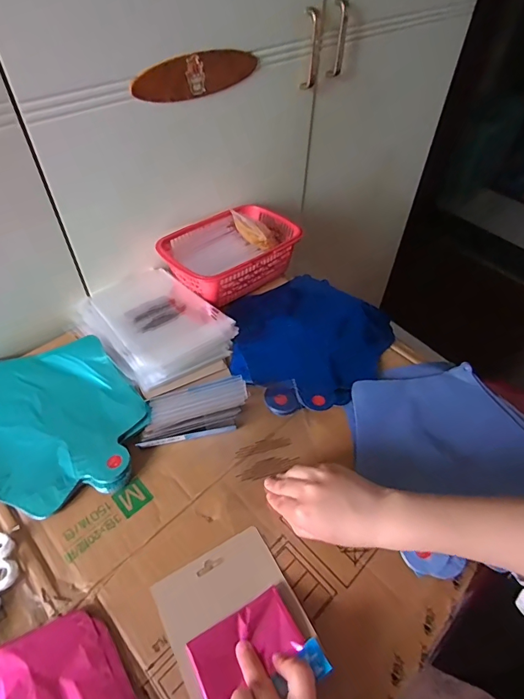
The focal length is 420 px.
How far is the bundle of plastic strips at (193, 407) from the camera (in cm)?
50.1
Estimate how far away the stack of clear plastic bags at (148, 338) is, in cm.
60.2
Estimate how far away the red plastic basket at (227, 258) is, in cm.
67.3
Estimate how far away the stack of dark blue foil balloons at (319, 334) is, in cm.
60.3
